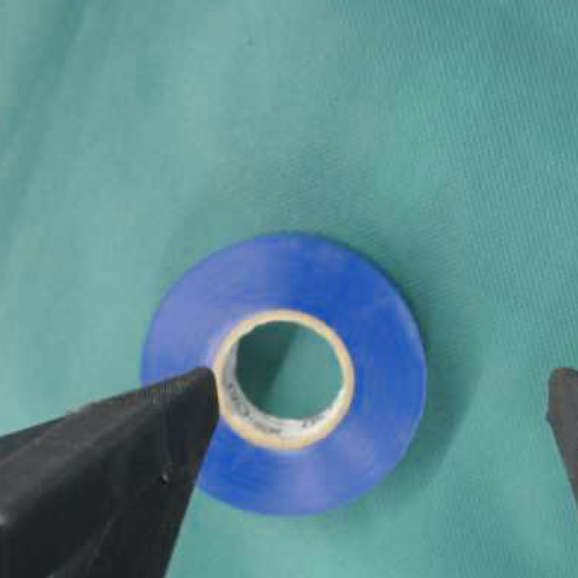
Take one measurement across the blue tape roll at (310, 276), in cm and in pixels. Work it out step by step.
Physical size ≈ 7.2 cm
Edges: (224, 250), (356, 495)
Size in pixels = sqrt((356 - 224)^2 + (495 - 250)^2) = 278 px
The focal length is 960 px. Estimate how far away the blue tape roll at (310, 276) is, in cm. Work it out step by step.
Distance from the camera = focal length * physical size / size in pixels = 960 * 7.2 / 278 = 24.9 cm
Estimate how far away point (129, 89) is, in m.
0.24
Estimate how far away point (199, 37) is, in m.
0.24
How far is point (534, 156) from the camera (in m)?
0.25
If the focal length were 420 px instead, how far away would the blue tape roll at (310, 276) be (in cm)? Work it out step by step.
Distance from the camera = focal length * physical size / size in pixels = 420 * 7.2 / 278 = 10.9 cm
